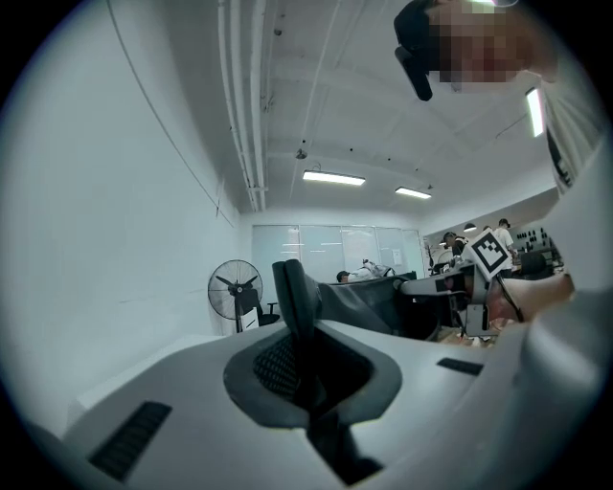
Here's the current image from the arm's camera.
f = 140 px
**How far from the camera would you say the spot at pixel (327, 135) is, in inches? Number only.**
100.2

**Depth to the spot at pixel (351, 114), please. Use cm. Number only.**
206.3

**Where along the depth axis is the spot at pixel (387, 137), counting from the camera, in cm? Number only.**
249.6

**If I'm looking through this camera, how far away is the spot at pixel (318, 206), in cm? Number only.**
382.9

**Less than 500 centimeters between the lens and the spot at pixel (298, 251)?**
yes

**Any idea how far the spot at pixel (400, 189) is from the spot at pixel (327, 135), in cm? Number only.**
205.7

